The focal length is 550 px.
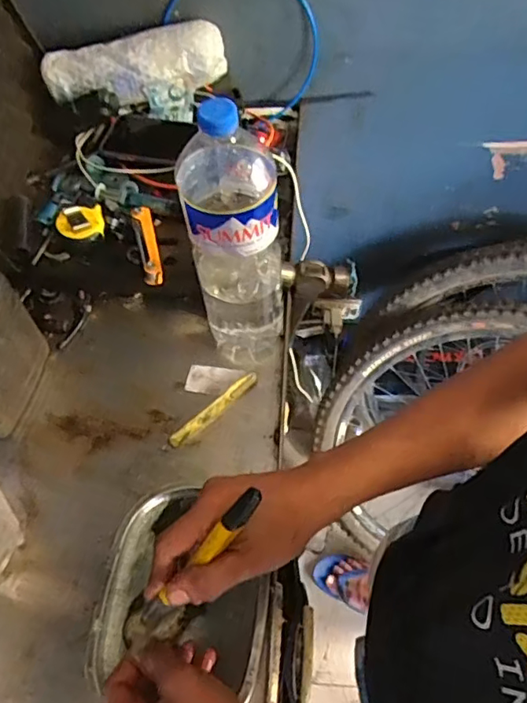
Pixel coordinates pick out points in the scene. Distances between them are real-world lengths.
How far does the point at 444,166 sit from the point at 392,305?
27.1cm

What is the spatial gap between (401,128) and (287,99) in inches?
7.93

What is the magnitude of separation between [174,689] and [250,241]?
0.35 m

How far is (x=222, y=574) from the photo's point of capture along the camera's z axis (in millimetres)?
394

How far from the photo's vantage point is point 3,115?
27.85 inches

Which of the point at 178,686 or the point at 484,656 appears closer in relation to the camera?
the point at 484,656

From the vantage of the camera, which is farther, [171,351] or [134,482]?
[171,351]

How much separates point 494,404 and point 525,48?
58.8cm

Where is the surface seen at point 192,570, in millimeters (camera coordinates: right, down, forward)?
(-51, 157, 395)

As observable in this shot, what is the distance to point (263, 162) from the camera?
0.49 m

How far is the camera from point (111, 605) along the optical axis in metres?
0.52

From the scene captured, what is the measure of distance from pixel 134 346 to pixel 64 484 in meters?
0.19

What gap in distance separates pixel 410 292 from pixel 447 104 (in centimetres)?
34.3

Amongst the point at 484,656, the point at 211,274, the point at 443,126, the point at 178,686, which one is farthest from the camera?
the point at 443,126

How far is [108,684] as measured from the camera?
0.41 metres

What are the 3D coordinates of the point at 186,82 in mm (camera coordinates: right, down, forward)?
(-108, -379, 775)

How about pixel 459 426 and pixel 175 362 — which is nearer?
pixel 459 426

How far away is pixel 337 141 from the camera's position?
0.96m

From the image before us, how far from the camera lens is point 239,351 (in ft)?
2.19

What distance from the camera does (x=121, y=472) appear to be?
0.60 meters

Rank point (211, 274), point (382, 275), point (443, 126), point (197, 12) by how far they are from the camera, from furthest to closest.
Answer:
point (382, 275), point (443, 126), point (197, 12), point (211, 274)

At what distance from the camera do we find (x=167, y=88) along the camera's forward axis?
78.1 centimetres

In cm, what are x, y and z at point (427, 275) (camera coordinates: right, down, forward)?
(31.8, -14.7, 107.0)
